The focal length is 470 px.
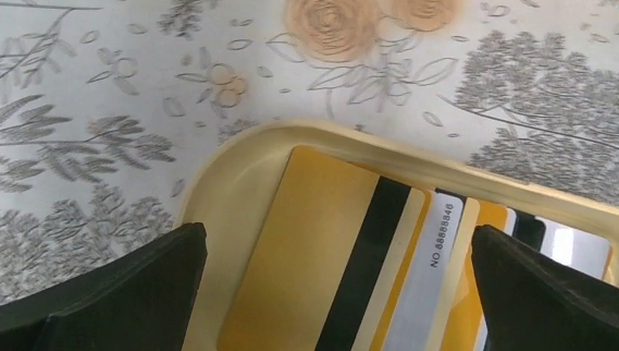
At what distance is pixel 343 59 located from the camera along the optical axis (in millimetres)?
193

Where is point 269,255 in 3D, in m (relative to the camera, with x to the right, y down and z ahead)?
(-0.015, 0.031, 0.185)

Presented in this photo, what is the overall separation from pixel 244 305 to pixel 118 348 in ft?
0.292

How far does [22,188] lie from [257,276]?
3.73 inches

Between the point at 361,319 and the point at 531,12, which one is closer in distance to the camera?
the point at 361,319

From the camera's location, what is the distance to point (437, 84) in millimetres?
195

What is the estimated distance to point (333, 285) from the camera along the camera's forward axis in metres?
0.180

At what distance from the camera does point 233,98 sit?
0.190 m

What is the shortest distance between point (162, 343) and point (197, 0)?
0.133m

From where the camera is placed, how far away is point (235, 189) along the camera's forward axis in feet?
0.623

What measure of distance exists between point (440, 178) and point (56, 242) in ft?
0.490

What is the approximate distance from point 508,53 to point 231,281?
0.152 meters

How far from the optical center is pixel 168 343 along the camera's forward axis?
12.2cm

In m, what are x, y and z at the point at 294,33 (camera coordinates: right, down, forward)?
(-0.006, -0.058, 0.192)

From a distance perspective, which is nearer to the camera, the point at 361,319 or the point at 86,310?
the point at 86,310

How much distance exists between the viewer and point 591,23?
200mm

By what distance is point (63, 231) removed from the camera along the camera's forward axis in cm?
18.5

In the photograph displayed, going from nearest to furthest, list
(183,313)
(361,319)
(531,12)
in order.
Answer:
(183,313) → (361,319) → (531,12)

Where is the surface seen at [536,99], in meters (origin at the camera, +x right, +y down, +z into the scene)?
(0.100, -0.033, 0.197)

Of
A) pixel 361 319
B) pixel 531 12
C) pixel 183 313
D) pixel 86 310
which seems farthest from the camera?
pixel 531 12

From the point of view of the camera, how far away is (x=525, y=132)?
196mm

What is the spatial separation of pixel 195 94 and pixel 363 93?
0.068 m
